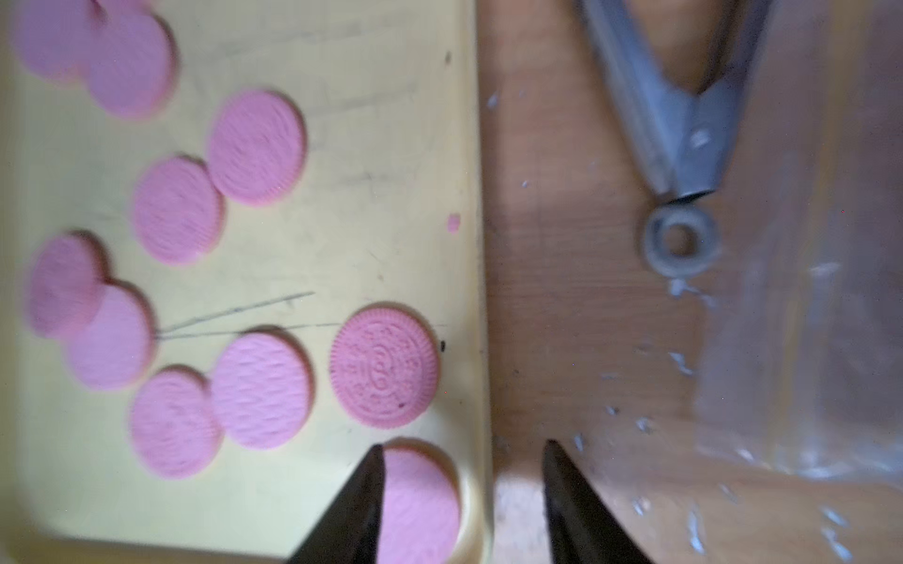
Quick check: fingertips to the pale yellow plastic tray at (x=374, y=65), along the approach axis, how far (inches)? Roughly 3.2 inches.
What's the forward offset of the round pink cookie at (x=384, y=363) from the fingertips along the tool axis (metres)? Approx. 0.031 metres.
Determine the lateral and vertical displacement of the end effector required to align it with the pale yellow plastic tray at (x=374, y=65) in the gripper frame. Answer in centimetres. Move 3.4 centimetres left and 10.2 centimetres up.
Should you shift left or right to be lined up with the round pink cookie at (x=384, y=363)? Going by the photo, left.
